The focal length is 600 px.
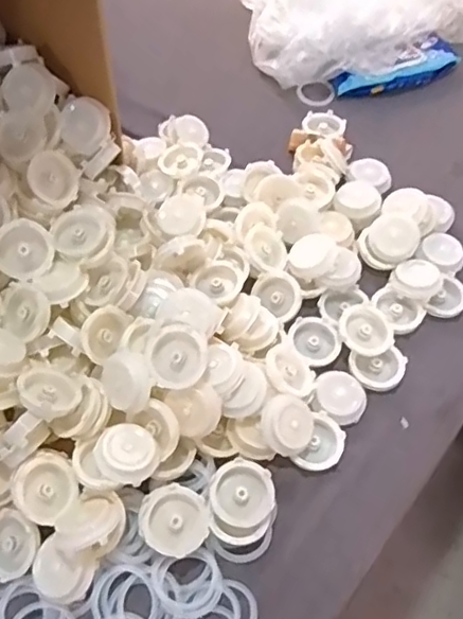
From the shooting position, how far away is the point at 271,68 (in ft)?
2.975

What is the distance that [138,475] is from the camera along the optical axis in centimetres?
53.9

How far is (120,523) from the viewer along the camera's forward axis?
20.29 inches

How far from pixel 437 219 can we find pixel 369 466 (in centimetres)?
33.0

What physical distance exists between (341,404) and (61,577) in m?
0.312

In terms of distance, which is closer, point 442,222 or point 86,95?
point 86,95

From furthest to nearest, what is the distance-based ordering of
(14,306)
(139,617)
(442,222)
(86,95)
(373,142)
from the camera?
(373,142) → (442,222) → (86,95) → (14,306) → (139,617)

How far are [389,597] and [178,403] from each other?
0.922 m

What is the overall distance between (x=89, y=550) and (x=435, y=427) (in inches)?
14.41

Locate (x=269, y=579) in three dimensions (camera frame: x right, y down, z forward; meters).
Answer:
(0.034, 0.245, 0.545)

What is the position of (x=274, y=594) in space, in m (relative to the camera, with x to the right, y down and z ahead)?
(0.039, 0.255, 0.537)

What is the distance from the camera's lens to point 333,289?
0.701 meters

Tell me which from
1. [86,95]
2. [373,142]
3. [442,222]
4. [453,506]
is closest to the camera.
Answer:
[86,95]

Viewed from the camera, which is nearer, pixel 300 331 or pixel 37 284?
pixel 37 284

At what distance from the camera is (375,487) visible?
0.588m

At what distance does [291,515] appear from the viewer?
1.899ft

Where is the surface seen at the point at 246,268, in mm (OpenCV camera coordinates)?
(17, -46, 688)

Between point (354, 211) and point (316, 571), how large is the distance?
427mm

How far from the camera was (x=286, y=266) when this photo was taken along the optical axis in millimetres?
707

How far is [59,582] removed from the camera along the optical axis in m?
0.502

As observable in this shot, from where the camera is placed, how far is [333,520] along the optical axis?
0.576m

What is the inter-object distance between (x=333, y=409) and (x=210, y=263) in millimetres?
208

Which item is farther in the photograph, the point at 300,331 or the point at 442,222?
the point at 442,222
